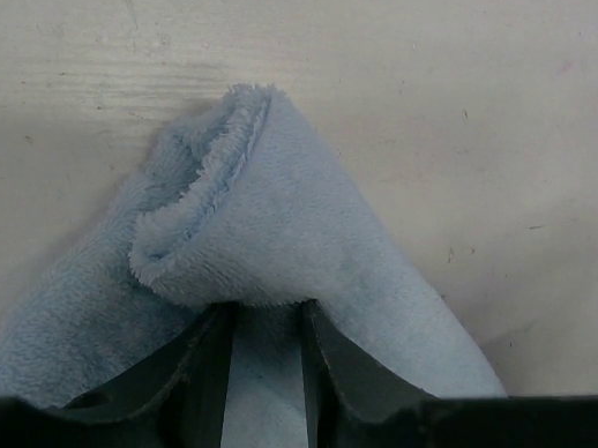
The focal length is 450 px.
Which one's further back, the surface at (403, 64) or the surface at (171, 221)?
The surface at (403, 64)
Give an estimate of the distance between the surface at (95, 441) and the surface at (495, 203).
About 21.2 centimetres
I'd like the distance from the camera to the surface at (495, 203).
About 21.9 centimetres
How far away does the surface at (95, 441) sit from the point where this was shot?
About 4.3 centimetres
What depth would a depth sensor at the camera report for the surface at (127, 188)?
About 13.6 centimetres
